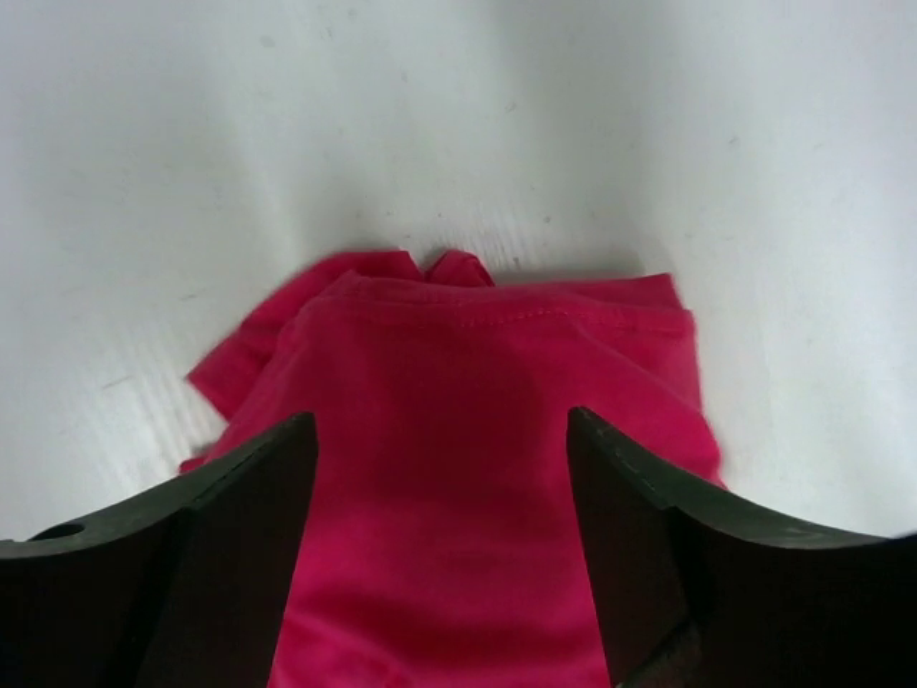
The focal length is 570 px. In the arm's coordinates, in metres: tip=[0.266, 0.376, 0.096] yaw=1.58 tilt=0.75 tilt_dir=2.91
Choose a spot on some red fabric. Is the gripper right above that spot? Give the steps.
Red fabric: pixel (440, 379)
Where the gripper would land: (427, 400)
Error right in the image ≈ 0.004 m
Error up in the image ≈ 0.006 m
Image right, in the arm's axes = (cos(yaw), sin(yaw)) = (cos(1.58), sin(1.58)) = (-0.009, 1.000)
Image up, in the arm's axes = (-sin(yaw), cos(yaw)) = (-1.000, -0.009)
Move = error right × image right + error up × image up = 0.004 × (-0.009, 1.000) + 0.006 × (-1.000, -0.009) = (-0.006, 0.004) m
Target = tip + move = (0.266, 0.376) + (-0.006, 0.004) = (0.260, 0.380) m
Length of the move = √((-0.006)² + 0.004²) = 0.007 m
Lined up (within 0.02 m)? 0.007 < 0.02, so yes
